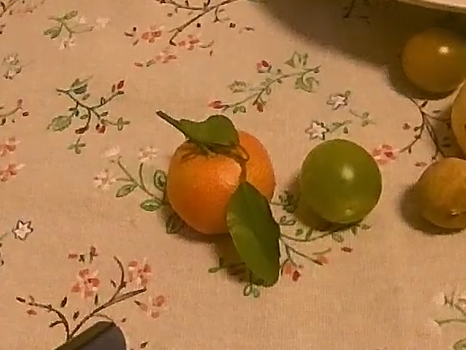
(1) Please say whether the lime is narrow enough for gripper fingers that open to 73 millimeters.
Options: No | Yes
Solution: Yes
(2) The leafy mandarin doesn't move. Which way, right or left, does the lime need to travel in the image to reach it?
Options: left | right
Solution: left
